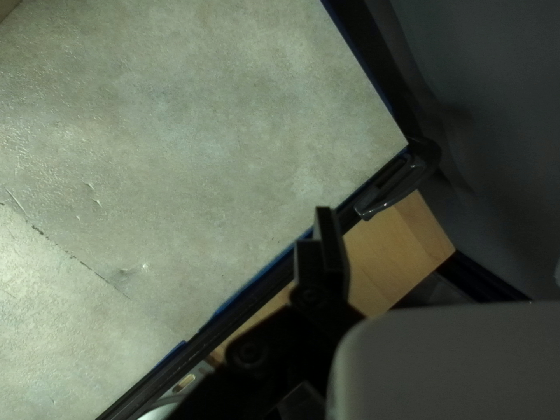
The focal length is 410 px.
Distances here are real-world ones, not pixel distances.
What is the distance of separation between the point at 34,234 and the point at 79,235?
0.035 m

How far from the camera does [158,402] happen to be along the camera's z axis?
440 millimetres

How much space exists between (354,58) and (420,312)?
13.27 inches

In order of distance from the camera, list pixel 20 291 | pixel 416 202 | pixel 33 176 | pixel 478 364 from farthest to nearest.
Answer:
1. pixel 416 202
2. pixel 20 291
3. pixel 33 176
4. pixel 478 364

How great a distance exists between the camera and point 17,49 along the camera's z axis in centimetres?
29.8

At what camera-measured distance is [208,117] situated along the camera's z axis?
1.166 ft

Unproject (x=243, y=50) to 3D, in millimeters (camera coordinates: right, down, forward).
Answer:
(-31, -133, 345)

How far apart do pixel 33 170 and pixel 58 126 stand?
0.041 m

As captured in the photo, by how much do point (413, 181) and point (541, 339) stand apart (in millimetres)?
340

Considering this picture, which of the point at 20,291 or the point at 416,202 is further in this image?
the point at 416,202

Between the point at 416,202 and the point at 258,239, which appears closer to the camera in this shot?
the point at 258,239

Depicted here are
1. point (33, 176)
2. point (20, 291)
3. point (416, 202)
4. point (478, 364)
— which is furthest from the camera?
point (416, 202)

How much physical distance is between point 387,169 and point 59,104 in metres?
0.298

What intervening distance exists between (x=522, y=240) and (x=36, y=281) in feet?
1.760

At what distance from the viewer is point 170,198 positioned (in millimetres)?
371

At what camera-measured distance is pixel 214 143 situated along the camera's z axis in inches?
14.39

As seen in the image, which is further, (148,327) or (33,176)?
(148,327)

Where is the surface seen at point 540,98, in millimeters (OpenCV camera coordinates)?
(213, -91, 342)

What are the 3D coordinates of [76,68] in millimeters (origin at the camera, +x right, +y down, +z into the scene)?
(-155, -108, 314)

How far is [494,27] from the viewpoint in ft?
1.092

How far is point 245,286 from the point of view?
1.396 ft

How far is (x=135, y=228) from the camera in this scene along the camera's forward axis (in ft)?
1.216

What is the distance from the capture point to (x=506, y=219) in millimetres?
518
